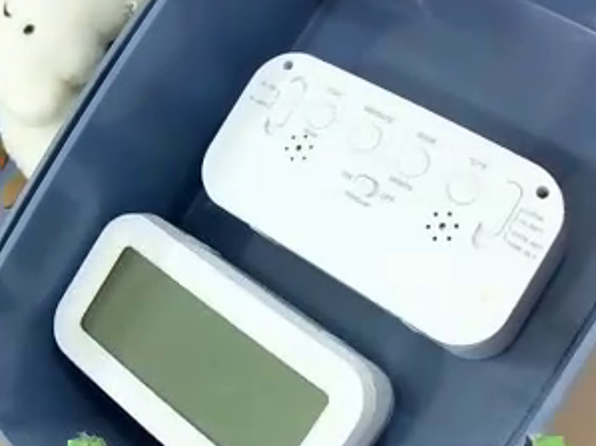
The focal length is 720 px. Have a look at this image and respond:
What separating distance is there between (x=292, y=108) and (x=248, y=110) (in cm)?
1.9

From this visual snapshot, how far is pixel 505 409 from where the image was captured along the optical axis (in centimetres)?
27.3

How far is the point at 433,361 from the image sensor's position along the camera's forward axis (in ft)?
0.947

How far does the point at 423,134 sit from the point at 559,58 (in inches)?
3.40

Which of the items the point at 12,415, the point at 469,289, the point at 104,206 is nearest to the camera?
the point at 469,289

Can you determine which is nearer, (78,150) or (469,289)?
(469,289)

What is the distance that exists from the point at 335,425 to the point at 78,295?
4.85 inches

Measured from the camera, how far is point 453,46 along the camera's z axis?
31.6 cm

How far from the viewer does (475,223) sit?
0.804 feet

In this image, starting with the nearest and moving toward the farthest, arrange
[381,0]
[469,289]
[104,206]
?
[469,289] < [104,206] < [381,0]

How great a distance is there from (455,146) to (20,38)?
0.657 ft

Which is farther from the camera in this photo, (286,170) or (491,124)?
(491,124)

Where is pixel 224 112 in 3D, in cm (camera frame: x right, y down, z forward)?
(-3.4, -5.1, 33.1)

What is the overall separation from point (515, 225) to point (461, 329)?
1.57 inches

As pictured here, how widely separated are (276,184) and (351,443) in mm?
101

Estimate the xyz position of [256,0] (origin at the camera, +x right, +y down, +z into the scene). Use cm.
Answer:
(-1.8, -9.8, 30.9)

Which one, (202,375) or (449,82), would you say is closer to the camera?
(202,375)

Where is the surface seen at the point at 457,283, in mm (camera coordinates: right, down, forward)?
(54, 20, 243)

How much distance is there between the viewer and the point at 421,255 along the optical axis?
0.819 feet

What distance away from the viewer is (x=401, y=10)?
329 millimetres

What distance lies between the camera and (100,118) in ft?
0.901

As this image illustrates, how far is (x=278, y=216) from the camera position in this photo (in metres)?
0.273

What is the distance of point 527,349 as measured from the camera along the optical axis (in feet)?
0.901
